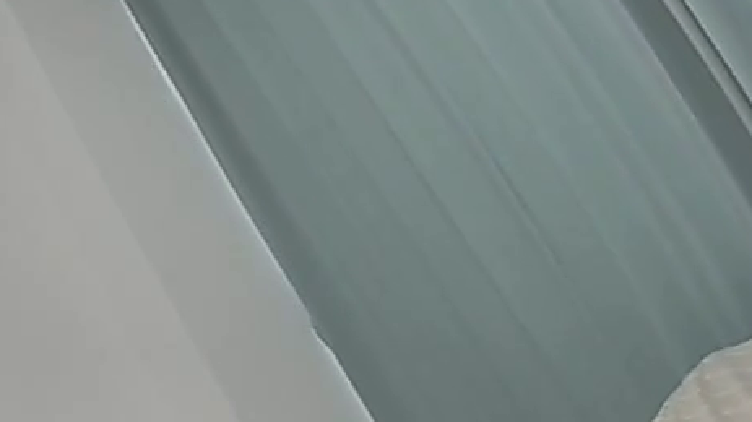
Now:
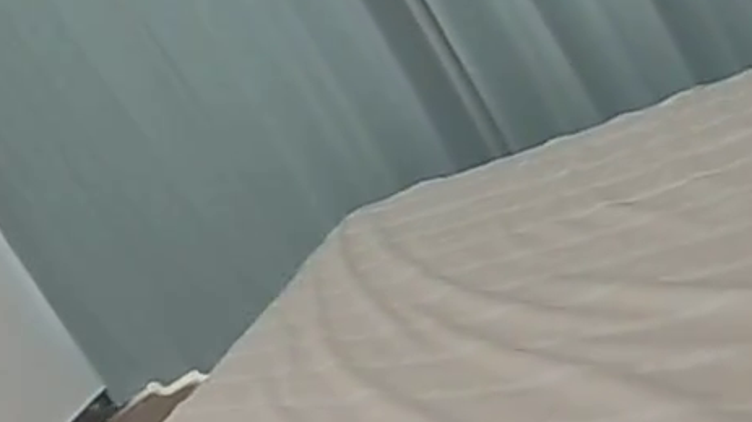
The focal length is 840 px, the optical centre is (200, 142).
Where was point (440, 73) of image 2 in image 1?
out of view
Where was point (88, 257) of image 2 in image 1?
[427, 390]
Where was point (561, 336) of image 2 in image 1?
out of view
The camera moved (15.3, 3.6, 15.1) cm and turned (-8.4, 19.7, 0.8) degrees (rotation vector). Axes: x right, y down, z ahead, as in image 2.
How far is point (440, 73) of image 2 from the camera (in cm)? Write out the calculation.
Match in image 1: out of view, so can't triangulate
Depth ≈ 170.9 cm
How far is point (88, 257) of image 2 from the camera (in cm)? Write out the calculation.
Match in image 1: (427, 390)
Lens distortion: too large to triangulate
Depth ≈ 256.6 cm
